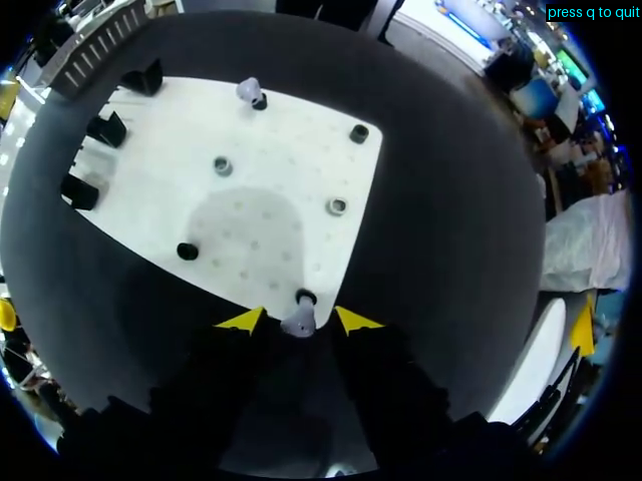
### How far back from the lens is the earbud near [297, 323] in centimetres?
9.6

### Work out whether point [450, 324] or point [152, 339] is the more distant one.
point [450, 324]

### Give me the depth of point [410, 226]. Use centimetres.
15.1

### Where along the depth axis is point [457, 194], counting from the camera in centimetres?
16.1

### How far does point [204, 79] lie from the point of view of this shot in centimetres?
13.9

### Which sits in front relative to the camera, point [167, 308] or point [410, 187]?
point [167, 308]

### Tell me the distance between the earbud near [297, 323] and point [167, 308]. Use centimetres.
10.1

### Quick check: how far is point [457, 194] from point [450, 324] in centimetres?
11.9

